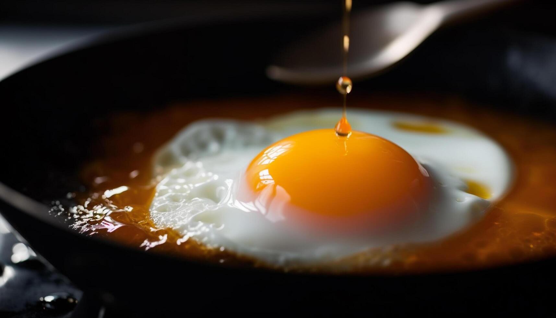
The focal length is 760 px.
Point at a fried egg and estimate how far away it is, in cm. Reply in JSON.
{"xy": [325, 184], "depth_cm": 18.1}
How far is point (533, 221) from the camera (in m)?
0.191
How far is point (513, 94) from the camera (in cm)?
25.3
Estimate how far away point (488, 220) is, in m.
0.187
